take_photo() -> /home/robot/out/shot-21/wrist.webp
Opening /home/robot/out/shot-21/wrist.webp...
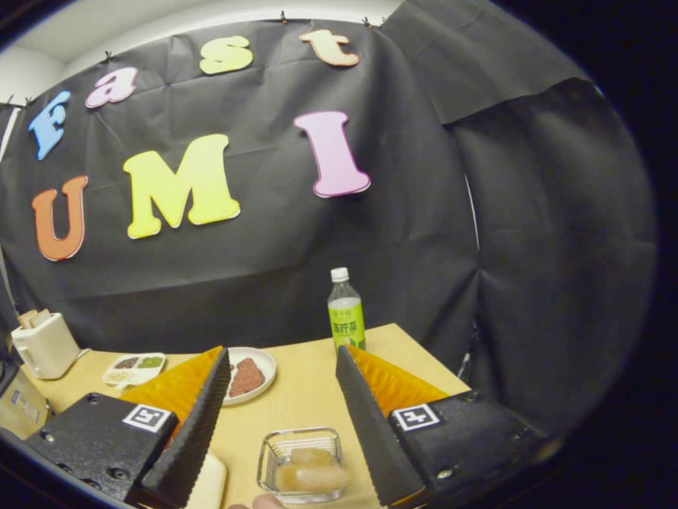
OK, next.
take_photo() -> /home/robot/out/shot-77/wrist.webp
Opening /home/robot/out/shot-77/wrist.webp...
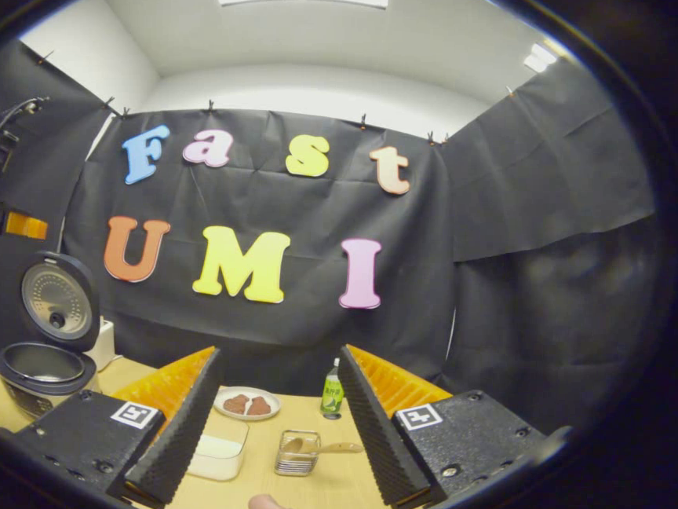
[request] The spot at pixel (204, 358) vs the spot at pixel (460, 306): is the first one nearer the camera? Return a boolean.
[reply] true
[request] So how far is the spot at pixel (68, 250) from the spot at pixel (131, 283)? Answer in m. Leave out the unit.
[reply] 0.431
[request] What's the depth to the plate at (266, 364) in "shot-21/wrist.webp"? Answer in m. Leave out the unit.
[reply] 0.453
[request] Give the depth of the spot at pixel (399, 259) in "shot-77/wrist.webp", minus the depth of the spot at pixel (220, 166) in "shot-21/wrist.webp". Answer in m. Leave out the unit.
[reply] 0.433
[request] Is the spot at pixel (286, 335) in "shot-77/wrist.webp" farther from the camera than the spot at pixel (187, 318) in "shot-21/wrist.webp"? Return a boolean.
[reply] true
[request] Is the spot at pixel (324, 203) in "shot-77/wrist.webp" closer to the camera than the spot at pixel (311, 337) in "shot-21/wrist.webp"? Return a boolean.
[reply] false
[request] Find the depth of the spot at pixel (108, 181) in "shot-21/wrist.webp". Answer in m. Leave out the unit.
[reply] 0.513
